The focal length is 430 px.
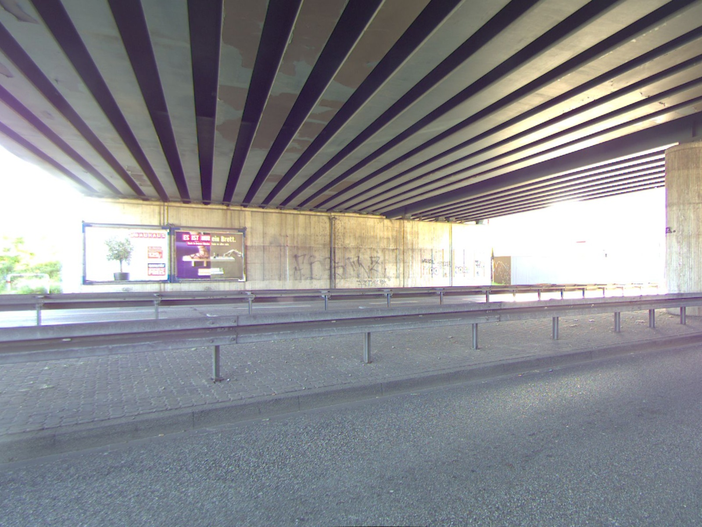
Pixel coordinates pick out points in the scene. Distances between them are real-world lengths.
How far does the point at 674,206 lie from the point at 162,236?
2241cm

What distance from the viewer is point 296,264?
87.9 ft

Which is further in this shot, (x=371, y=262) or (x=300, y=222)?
(x=371, y=262)

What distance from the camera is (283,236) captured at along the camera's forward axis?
26343mm

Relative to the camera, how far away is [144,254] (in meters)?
23.1

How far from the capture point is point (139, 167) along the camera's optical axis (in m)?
17.4

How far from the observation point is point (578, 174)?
60.9 feet

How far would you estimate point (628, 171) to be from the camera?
678 inches

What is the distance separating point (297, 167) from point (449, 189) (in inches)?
452

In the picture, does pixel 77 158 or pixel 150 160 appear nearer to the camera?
pixel 150 160

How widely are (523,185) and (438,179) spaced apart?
470 cm

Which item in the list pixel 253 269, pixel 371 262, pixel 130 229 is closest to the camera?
pixel 130 229

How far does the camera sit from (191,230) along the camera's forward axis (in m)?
24.1

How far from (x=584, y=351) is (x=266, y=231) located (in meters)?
21.3

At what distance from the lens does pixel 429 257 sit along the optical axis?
102ft

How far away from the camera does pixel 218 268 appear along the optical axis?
972 inches

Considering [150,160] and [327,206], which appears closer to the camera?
[150,160]

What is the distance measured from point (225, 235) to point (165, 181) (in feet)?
17.9

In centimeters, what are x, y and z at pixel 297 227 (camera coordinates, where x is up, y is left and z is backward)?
(211, 324, -2682)

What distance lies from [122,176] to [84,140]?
8.03m

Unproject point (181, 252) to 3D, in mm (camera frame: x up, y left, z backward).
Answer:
(569, 9009, -23853)

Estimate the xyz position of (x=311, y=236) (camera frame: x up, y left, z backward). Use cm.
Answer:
(159, 243, -2717)

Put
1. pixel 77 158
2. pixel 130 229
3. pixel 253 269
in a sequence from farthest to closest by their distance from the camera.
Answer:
pixel 253 269 > pixel 130 229 > pixel 77 158
